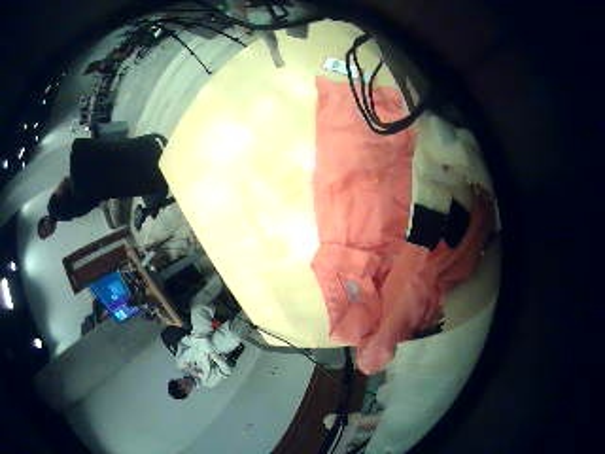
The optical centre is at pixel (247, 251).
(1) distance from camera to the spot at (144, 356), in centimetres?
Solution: 143.7
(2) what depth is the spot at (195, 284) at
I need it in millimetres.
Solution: 1976
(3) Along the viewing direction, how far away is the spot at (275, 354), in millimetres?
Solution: 1749
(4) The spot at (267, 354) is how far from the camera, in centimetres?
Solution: 181.7
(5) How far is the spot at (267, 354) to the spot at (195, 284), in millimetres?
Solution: 1509
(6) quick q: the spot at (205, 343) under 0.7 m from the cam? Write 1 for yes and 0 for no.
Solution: 0
